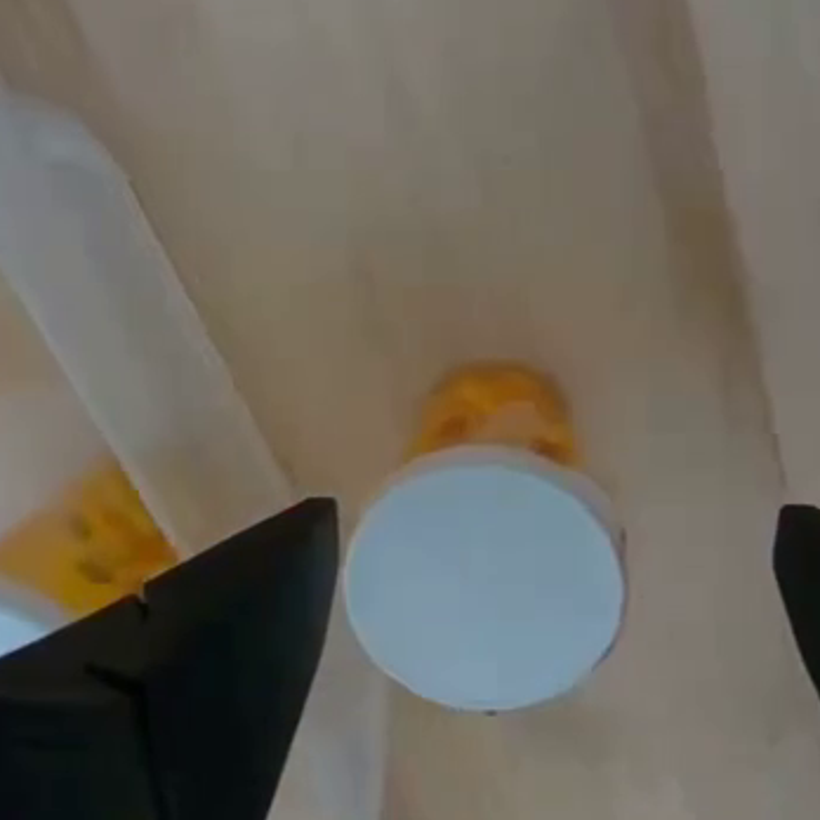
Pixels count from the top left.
In the tool frame, the up-or-down offset from the tool line to the white cap located at 484,569 is 0.9 cm down.
The axial distance from the jaws to the white cap located at 484,569 is 0.8 cm.
Compared with the jaws, the white cap located at 484,569 is off to the left.
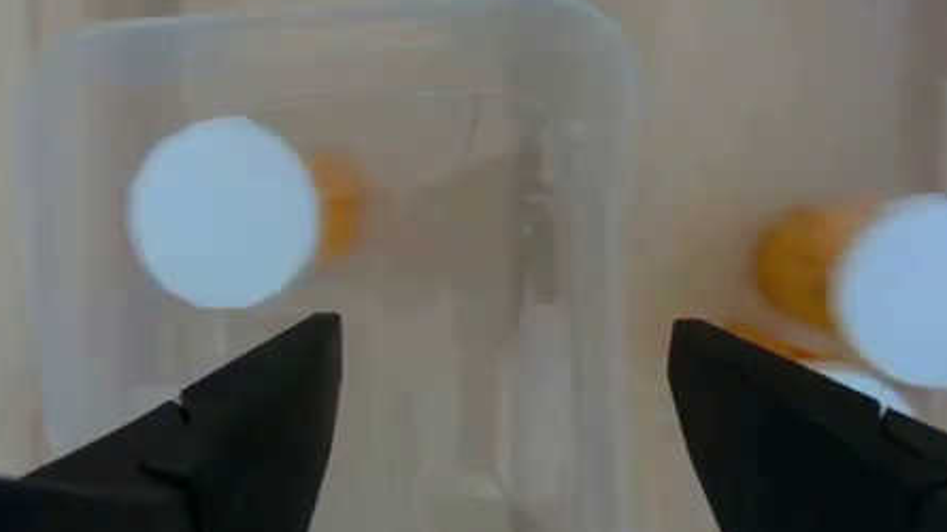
The axial distance from the jaws to the white cap located at 941,281 is 5.2 cm.
Compared with the jaws, the white cap located at 941,281 is off to the right.
